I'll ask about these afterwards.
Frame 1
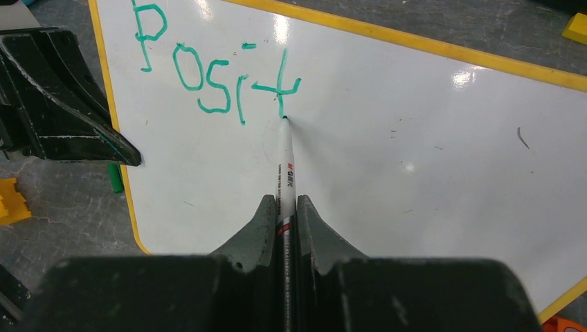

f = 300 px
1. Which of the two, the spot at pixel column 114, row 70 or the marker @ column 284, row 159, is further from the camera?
The spot at pixel column 114, row 70
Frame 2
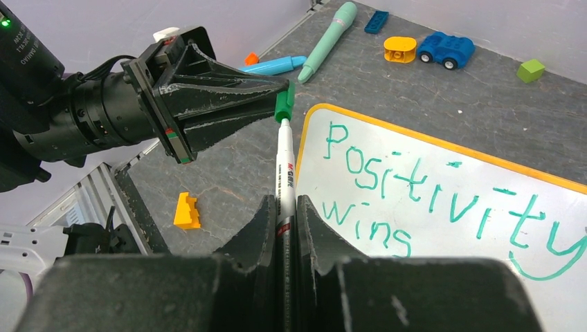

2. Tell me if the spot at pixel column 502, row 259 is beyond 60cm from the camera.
No
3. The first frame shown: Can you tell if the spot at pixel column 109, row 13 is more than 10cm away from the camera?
Yes
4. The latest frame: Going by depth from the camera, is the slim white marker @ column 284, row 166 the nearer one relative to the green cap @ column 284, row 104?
Yes
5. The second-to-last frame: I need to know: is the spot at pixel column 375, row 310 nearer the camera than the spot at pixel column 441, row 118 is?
Yes
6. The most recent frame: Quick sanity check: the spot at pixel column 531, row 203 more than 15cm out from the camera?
Yes
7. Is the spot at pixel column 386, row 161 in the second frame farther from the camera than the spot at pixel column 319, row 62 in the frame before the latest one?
Yes
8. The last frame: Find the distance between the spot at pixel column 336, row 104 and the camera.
Roughly 61.0cm
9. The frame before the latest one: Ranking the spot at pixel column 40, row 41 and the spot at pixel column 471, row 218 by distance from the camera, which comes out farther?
The spot at pixel column 40, row 41
